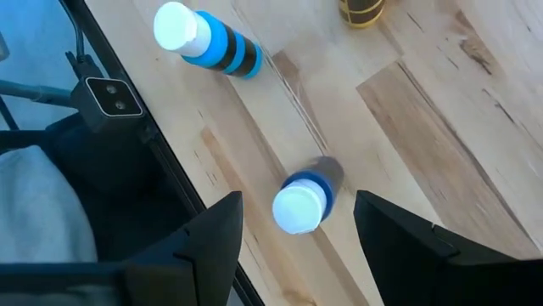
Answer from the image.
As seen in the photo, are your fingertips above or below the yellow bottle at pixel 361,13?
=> The fingertips appear below the yellow bottle at pixel 361,13 in the photo.
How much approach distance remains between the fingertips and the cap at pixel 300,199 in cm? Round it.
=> Approx. 3 centimeters.
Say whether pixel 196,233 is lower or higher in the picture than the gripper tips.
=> In the picture, pixel 196,233 appears lower than the gripper tips.
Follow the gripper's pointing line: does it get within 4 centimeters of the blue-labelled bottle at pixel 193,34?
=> No.
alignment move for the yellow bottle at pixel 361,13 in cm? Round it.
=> Adjust 5 centimeters to the right and 8 centimeters up.
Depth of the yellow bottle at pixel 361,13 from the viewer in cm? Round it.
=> Its depth is about 18 centimeters.
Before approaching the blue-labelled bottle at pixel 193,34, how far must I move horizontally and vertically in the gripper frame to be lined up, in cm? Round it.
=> Aligning the claw with the blue-labelled bottle at pixel 193,34 in gripper coordinates takes 6 centimeters to the left and 7 centimeters up.
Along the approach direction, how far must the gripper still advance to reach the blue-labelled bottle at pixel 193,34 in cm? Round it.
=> The blue-labelled bottle at pixel 193,34: 7 centimeters.
